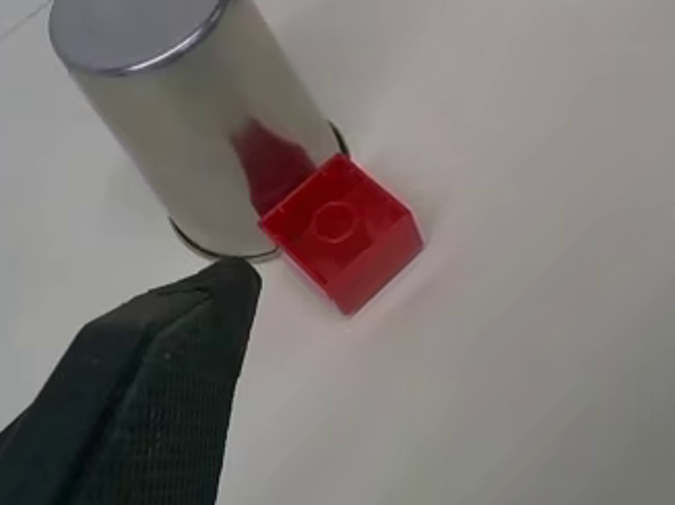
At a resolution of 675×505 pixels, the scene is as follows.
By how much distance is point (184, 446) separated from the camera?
0.263 feet

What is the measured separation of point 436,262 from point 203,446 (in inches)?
6.02

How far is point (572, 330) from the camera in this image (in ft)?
0.69

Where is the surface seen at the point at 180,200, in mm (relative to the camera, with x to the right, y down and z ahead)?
(-43, -15, 235)

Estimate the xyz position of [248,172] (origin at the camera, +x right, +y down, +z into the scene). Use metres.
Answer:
(-0.023, -0.022, 0.226)

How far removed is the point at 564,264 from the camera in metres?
0.22

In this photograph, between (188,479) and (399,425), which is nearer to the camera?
(188,479)

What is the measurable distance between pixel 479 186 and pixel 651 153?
51mm

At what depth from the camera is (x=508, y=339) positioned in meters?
0.21

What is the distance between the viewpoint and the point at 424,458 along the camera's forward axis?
0.20 meters

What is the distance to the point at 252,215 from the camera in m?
0.24

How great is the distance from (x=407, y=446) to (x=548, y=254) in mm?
65

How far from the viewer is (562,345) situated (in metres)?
0.21

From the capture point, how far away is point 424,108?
25.9 centimetres

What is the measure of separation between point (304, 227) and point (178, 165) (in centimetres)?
3.7

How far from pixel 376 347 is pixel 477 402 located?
1.29 inches

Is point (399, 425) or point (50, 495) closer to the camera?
point (50, 495)

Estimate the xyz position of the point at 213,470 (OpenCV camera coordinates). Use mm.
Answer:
(-13, 23, 89)

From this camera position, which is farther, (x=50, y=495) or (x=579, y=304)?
(x=579, y=304)

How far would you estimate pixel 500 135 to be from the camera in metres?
0.24

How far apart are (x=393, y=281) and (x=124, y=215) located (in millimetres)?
94
